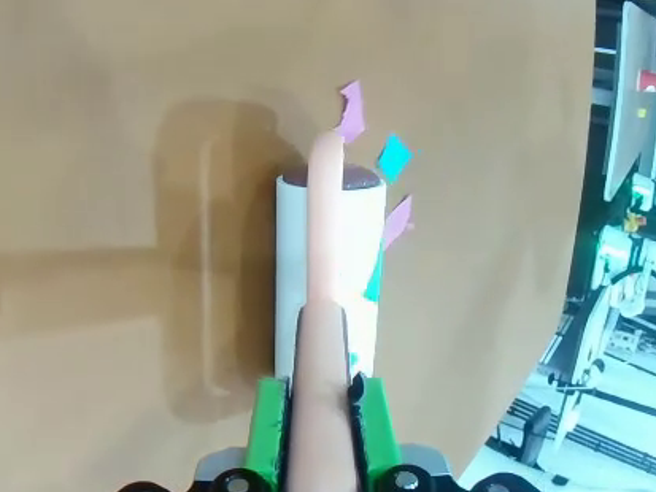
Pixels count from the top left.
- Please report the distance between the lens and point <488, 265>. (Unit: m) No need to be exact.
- around 0.50 m
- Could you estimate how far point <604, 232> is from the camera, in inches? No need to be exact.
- around 68 in
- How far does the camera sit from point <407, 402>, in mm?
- around 417 mm
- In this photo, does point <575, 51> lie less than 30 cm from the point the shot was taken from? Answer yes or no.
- no
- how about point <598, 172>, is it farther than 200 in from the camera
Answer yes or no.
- no
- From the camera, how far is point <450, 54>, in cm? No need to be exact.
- around 35 cm
